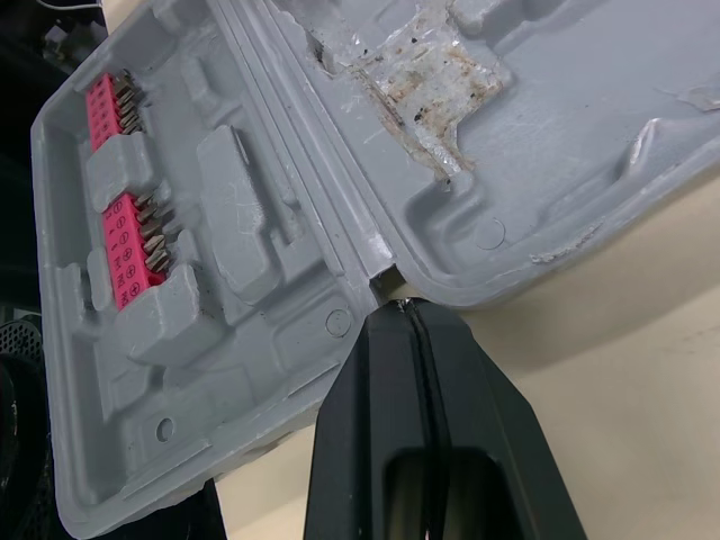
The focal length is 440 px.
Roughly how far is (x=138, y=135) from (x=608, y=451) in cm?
19.5

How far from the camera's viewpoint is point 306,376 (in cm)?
11.4

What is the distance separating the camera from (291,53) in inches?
5.45

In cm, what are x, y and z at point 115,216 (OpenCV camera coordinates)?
(-9.3, -2.1, 16.5)

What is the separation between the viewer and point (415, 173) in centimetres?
11.1

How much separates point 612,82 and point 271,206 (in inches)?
4.10

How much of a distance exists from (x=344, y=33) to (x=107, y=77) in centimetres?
11.8

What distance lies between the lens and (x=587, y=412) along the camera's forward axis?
111 mm

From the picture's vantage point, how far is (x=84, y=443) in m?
0.144

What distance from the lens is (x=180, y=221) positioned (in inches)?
6.63

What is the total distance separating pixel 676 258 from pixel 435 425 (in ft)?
0.289

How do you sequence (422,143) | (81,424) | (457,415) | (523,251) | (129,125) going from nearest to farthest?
1. (457,415)
2. (523,251)
3. (422,143)
4. (81,424)
5. (129,125)

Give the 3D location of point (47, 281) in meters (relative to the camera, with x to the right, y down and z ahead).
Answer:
(-0.120, 0.004, 0.166)

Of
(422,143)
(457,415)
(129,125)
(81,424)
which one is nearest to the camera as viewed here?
(457,415)

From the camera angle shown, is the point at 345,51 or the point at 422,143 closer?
the point at 422,143

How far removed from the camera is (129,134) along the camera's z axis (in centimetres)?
18.4

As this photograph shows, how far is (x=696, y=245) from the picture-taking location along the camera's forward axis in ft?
0.352

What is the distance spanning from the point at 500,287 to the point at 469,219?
0.032 m

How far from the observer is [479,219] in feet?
0.392

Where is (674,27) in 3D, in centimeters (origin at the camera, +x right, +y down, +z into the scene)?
(8.2, -6.4, 11.4)

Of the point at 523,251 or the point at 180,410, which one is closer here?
the point at 523,251

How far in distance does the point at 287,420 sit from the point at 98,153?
14.3 centimetres
